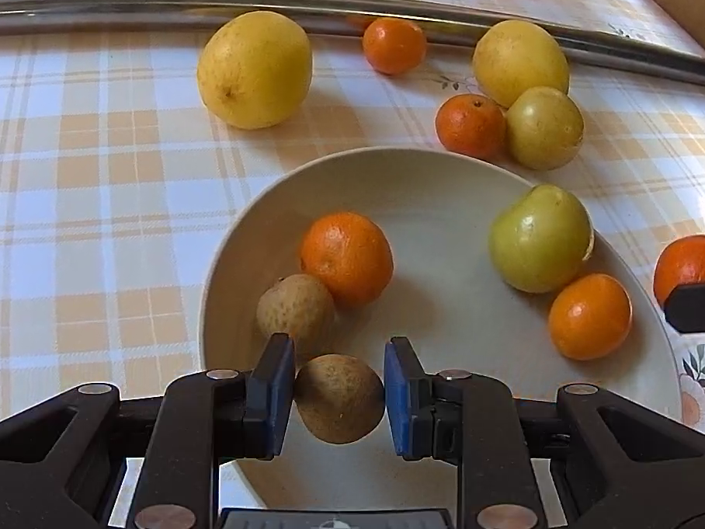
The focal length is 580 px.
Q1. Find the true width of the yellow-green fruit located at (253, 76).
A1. The yellow-green fruit located at (253, 76): about 5.4 cm.

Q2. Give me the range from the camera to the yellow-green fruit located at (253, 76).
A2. 25.3 cm.

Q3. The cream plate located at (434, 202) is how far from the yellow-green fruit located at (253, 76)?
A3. 10.0 cm or so.

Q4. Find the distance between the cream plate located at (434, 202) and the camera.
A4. That's 26.5 cm.

